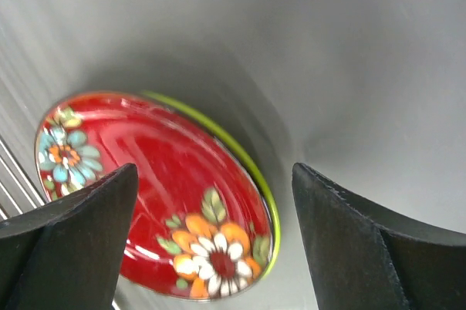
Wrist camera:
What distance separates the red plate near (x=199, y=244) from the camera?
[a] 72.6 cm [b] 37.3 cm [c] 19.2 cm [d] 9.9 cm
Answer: c
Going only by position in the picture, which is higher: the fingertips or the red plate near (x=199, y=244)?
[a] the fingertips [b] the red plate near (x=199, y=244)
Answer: a
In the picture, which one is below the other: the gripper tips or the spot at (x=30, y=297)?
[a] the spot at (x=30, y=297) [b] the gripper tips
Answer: a
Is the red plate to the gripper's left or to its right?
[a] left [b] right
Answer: a
